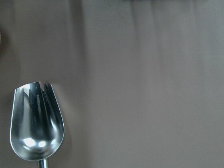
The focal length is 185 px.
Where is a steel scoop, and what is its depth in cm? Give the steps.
Location: (37, 124)
Edge pixels: (9, 134), (63, 138)
Apparent size = √((63 - 9)² + (138 - 134)²) = 54 px
True size ≈ 9.7 cm
Depth = focal length × true size / apparent size = 185 × 9.7 / 54 = 33.2 cm
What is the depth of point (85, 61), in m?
0.377
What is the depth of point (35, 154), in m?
0.333
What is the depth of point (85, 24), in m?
0.377
